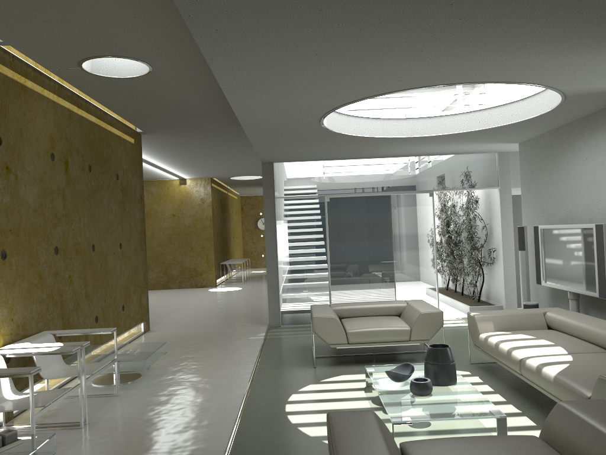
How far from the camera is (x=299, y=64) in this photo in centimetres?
368

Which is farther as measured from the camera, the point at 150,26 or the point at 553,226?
the point at 553,226

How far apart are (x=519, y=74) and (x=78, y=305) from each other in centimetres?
518

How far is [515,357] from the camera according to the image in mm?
4450

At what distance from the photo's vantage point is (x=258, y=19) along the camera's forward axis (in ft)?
9.44

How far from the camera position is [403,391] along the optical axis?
4.25 meters

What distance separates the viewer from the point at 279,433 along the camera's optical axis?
400 cm

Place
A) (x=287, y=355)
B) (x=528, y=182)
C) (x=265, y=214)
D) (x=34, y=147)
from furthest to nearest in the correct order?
(x=265, y=214), (x=528, y=182), (x=287, y=355), (x=34, y=147)

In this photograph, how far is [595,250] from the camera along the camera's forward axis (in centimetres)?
552

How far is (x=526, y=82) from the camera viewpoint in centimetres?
445

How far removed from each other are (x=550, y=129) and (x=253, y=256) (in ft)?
58.9

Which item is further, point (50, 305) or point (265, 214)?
point (265, 214)

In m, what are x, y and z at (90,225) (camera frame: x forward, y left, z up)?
(6.54, 2.65, 0.03)

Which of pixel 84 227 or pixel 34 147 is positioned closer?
pixel 34 147

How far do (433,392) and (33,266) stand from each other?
12.7 ft

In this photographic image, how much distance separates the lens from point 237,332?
8.24 m

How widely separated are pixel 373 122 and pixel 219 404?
388 centimetres

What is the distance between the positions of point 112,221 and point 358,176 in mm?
3882

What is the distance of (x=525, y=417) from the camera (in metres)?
4.09

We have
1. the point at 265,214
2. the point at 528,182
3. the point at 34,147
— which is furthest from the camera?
the point at 265,214

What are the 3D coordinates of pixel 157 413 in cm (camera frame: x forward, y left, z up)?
(460, 127, -163)

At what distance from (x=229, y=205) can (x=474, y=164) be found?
1259cm

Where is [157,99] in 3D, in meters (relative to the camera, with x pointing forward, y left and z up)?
(6.71, 1.86, 1.63)
